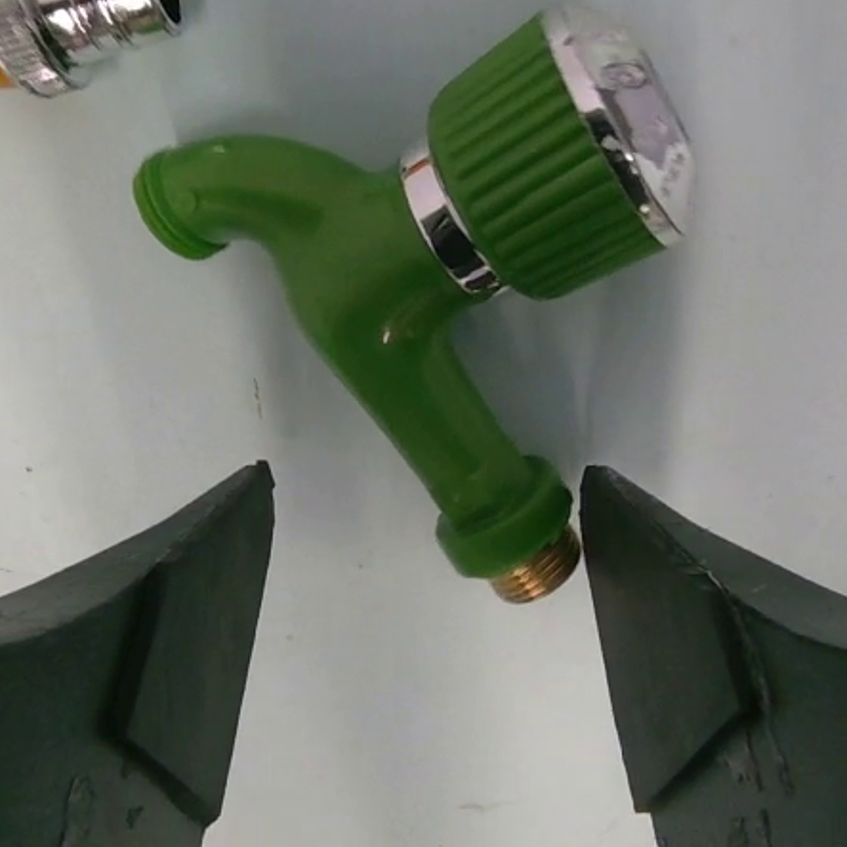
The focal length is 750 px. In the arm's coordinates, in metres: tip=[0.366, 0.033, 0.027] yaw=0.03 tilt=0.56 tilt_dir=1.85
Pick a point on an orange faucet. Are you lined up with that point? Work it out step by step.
Orange faucet: at (23, 16)
Spot straight below the gripper: (425, 478)
Error right in the picture ≈ -0.065 m
Error up in the picture ≈ 0.085 m
Picture right, in the arm's axes = (cos(yaw), sin(yaw)) = (cos(0.03), sin(0.03)) = (1.000, 0.030)
Picture up, in the arm's axes = (-sin(yaw), cos(yaw)) = (-0.030, 1.000)
Move = error right × picture right + error up × picture up = -0.065 × (1.000, 0.030) + 0.085 × (-0.030, 1.000) = (-0.068, 0.083) m
Goal = tip + move = (0.366, 0.033) + (-0.068, 0.083) = (0.298, 0.116) m
Distance to move = √((-0.068)² + 0.083²) = 0.107 m
Lined up (within 0.02 m)? 0.107 ≥ 0.02, so no
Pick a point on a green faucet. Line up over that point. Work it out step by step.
Green faucet: at (548, 178)
Spot straight below the gripper: (425, 478)
Error right in the picture ≈ 0.022 m
Error up in the picture ≈ 0.059 m
Picture right, in the arm's axes = (cos(yaw), sin(yaw)) = (cos(0.03), sin(0.03)) = (1.000, 0.030)
Picture up, in the arm's axes = (-sin(yaw), cos(yaw)) = (-0.030, 1.000)
Move = error right × picture right + error up × picture up = 0.022 × (1.000, 0.030) + 0.059 × (-0.030, 1.000) = (0.020, 0.060) m
Goal = tip + move = (0.366, 0.033) + (0.020, 0.060) = (0.386, 0.093) m
Distance to move = √(0.020² + 0.060²) = 0.063 m
Lined up before the move (within 0.02 m)? 0.063 ≥ 0.02, so no
